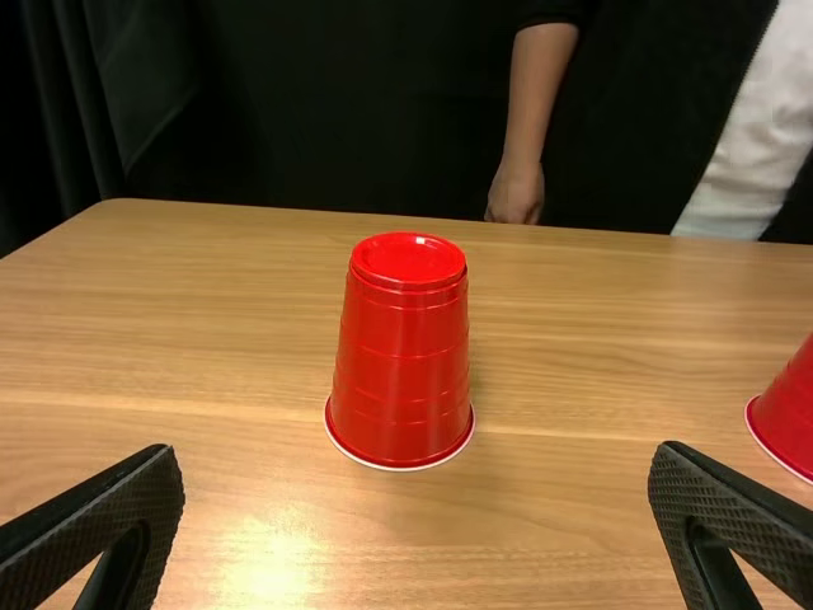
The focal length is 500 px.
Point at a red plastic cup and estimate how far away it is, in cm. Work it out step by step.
Position in the image: (399, 413)
Opposite edges: (399, 233), (399, 469)
Size in the image = 469 - 233 = 236 px
Real size ≈ 13.5 cm
Distance = focal length × real size / size in the image = 500 × 13.5 / 236 = 28.6 cm
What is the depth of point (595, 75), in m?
0.60
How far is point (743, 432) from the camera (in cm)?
32.4
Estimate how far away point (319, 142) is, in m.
0.67
